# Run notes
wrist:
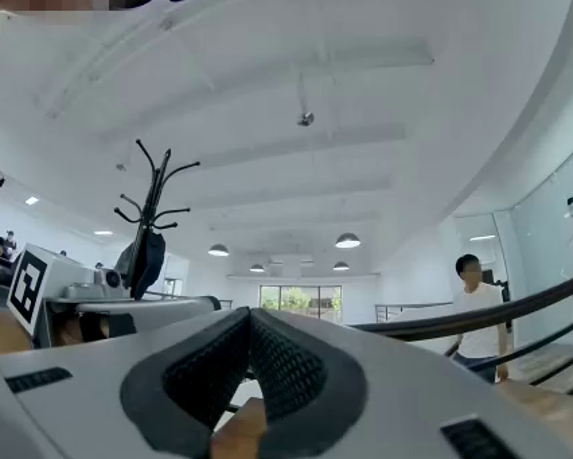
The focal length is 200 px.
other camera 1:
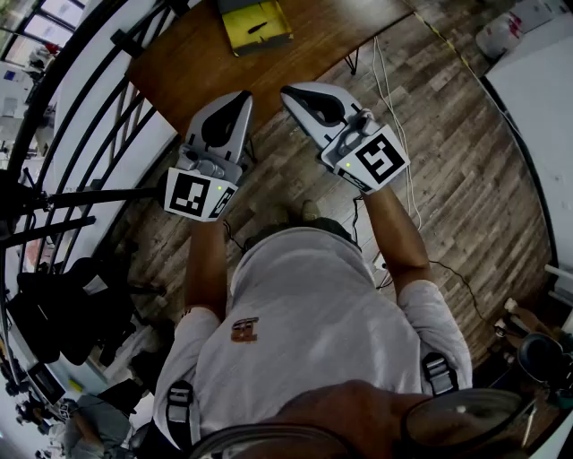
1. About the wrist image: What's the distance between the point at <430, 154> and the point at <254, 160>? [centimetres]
316
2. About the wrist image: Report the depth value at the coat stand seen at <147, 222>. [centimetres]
77
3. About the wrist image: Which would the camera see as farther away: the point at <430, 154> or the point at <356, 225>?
point at <356, 225>
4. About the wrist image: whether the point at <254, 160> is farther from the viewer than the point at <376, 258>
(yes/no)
No.
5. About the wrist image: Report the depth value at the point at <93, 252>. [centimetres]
475
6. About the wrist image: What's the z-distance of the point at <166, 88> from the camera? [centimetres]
225
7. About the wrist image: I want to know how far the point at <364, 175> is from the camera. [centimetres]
444
